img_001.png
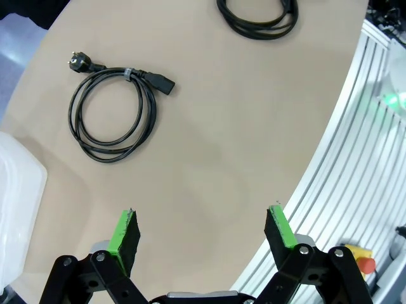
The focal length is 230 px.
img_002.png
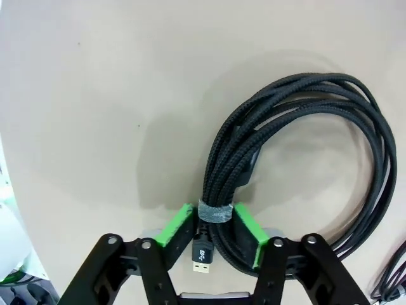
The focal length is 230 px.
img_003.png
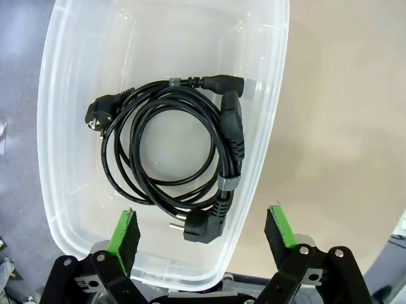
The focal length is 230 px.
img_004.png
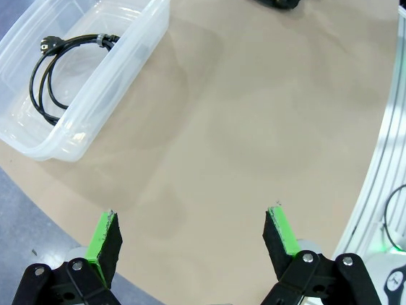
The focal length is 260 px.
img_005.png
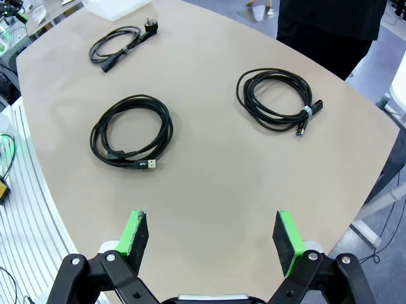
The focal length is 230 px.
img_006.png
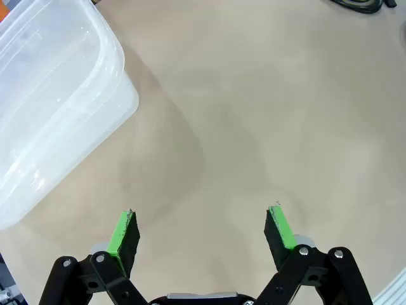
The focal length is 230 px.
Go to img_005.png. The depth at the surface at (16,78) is 132.8 cm.
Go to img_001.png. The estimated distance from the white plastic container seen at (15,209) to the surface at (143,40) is 38.8 cm.
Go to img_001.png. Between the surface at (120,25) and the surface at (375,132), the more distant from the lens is the surface at (375,132).
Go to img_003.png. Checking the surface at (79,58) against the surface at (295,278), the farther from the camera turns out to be the surface at (79,58).
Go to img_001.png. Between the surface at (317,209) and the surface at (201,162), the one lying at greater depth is the surface at (317,209).
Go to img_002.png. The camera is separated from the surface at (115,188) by 14.4 cm.
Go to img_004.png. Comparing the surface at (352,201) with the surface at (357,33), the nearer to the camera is the surface at (352,201).
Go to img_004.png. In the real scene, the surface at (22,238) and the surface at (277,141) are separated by 144.9 cm, point to point.
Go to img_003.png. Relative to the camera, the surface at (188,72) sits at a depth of 27.0 cm.
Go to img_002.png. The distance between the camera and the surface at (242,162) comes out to 12.4 cm.
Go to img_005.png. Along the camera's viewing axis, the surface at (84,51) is 57.1 cm out.
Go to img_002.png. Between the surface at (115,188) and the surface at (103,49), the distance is 8.9 cm.
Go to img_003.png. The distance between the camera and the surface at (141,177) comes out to 27.9 cm.
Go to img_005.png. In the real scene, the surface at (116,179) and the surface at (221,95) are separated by 24.5 cm, point to point.
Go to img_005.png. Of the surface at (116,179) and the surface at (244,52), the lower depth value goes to the surface at (116,179).
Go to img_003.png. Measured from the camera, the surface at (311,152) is 29.8 cm away.
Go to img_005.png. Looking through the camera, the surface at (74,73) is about 52.5 cm away.
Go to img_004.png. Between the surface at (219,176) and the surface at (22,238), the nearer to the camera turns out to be the surface at (219,176).
